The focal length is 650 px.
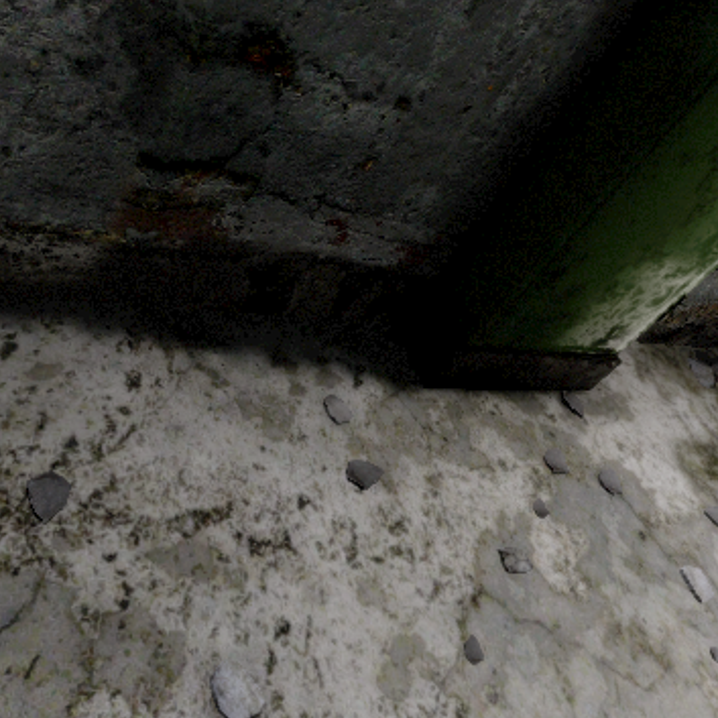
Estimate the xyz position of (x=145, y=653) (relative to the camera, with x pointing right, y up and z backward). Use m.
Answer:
(-0.72, -0.98, -2.05)

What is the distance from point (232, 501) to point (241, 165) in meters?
1.39

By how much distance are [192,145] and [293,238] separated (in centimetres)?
74

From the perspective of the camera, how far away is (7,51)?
2.02 meters

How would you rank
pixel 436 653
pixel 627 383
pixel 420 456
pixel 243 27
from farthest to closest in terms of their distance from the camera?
pixel 627 383 → pixel 420 456 → pixel 436 653 → pixel 243 27

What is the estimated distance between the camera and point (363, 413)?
3337mm

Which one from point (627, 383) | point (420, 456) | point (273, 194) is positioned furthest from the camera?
point (627, 383)

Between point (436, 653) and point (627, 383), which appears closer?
point (436, 653)

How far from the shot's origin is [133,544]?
2279mm

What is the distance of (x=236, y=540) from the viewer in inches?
98.5

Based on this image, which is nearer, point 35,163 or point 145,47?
point 145,47

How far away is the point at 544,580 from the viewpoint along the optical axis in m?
3.18

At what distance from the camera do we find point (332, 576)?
103 inches

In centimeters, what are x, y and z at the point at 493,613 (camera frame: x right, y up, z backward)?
(57, -112, -289)

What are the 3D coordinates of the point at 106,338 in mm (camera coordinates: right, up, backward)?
(-1157, 88, -2846)

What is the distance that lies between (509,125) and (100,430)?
226 cm

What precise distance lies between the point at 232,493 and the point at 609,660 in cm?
188

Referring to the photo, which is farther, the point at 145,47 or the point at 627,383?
the point at 627,383

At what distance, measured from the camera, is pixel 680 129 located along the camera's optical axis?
9.27 ft

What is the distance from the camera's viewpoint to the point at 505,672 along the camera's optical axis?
2.72 m

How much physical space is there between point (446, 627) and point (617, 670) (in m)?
0.90

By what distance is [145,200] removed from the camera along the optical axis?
2645mm

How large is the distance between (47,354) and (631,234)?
9.02ft
